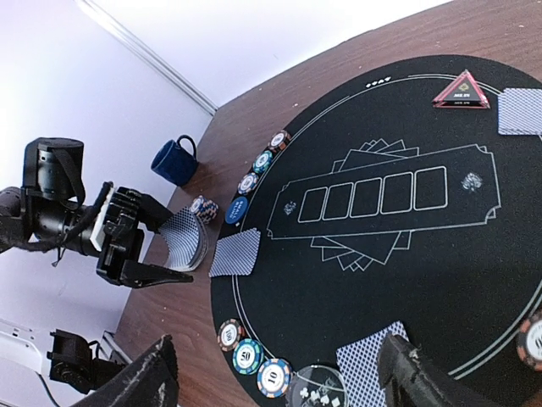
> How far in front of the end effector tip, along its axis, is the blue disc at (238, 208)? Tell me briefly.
340 mm forward.
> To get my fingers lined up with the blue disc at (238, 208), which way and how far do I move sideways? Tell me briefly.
My estimate is 60 mm to the left.
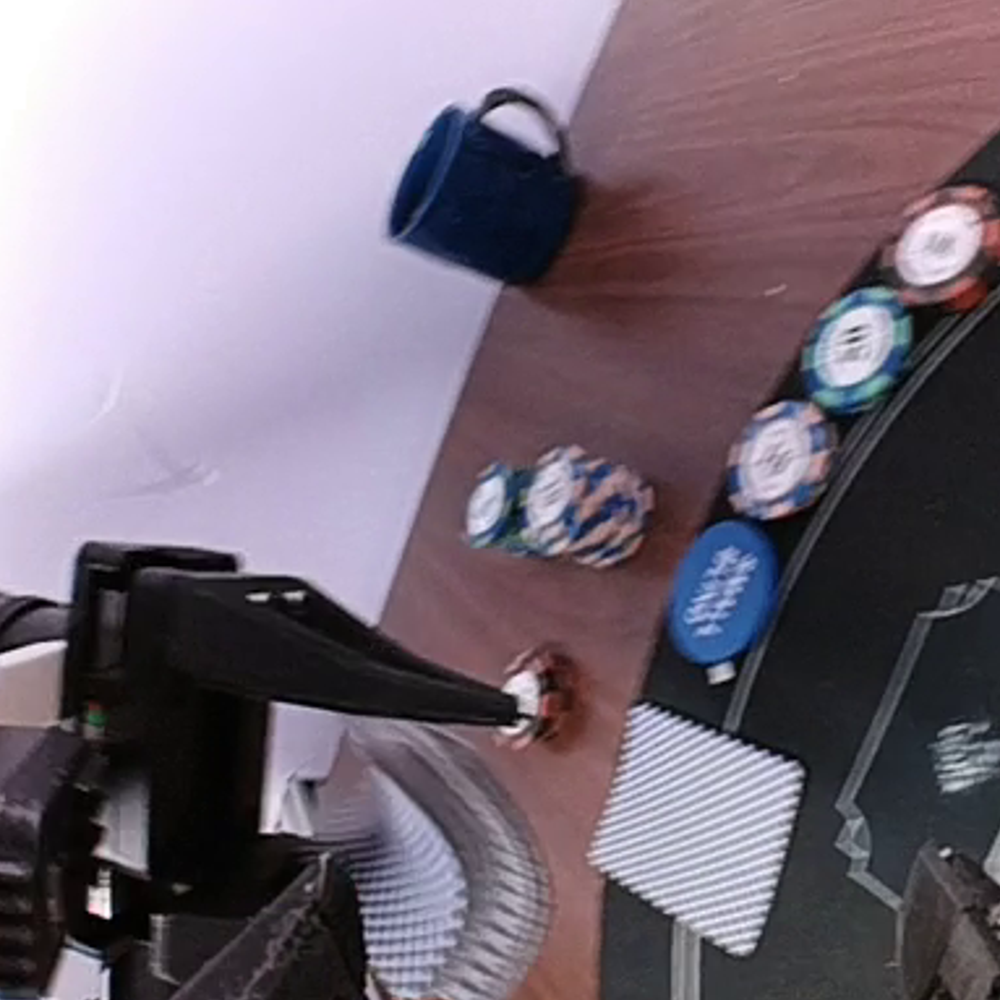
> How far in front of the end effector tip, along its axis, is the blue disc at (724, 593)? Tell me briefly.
182 mm forward.
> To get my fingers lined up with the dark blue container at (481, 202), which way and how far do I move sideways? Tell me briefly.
My estimate is 81 mm to the left.
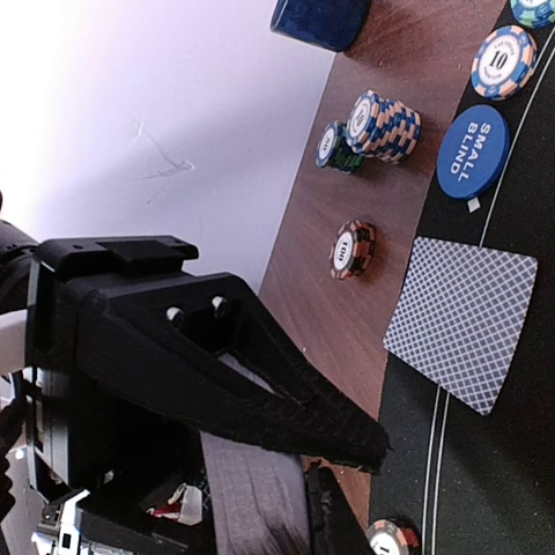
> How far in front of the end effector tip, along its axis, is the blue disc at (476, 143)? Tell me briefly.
108 mm forward.
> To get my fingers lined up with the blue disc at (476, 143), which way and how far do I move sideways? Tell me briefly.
My estimate is 93 mm to the right.
